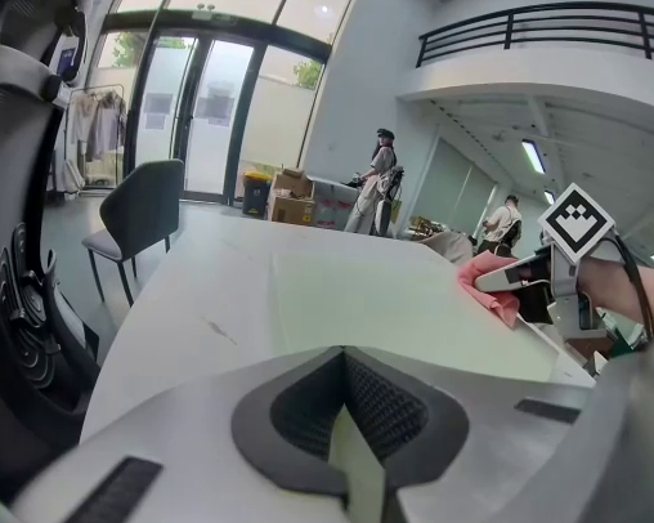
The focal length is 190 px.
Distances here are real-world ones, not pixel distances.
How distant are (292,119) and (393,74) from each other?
1.807 meters

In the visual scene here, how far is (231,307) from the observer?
0.199 metres

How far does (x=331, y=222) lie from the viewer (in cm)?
264.0

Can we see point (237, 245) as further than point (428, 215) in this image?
No

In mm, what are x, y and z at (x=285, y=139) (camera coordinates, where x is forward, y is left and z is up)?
(2642, 662, 1843)

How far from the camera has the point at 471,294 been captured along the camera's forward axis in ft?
0.827

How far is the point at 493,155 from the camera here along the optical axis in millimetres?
3462

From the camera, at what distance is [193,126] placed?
2.101 meters

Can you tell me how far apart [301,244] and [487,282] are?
0.335m

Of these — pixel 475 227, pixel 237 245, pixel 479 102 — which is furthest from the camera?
pixel 475 227

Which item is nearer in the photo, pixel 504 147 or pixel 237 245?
pixel 237 245

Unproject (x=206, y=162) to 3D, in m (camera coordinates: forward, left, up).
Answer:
(2.427, 1.776, 1.411)

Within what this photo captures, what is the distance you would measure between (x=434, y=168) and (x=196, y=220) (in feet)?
14.412

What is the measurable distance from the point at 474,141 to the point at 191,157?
5581 millimetres

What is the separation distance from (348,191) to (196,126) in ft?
7.759

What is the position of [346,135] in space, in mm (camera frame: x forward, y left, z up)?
(2631, -281, 1919)

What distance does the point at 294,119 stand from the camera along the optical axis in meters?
2.517

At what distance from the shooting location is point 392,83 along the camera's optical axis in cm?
232.3

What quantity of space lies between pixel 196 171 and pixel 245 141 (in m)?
0.852

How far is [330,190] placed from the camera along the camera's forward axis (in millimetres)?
2503

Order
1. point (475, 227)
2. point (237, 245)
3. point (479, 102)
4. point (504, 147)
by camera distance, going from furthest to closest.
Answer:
point (475, 227) > point (504, 147) > point (479, 102) > point (237, 245)

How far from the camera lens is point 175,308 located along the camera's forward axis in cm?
17.2

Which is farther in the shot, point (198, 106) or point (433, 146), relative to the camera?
point (433, 146)
